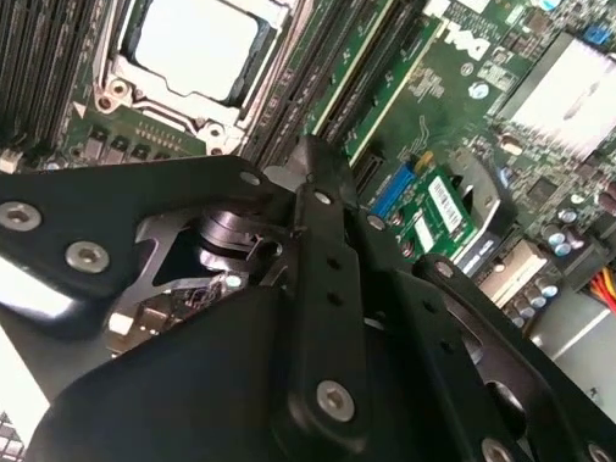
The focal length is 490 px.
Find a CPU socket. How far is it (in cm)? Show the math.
Pixel: (207, 17)
Edge pixels: (110, 6), (286, 59)
Size in pixels = sqrt((286 - 110)**2 + (59 - 6)**2) = 184 px
Physical size ~ 7.5 cm
Depth = focal length * physical size / size in pixels = 490 * 7.5 / 184 = 20.0 cm
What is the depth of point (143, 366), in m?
0.066
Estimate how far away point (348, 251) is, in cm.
10.2
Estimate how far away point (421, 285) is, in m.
0.103
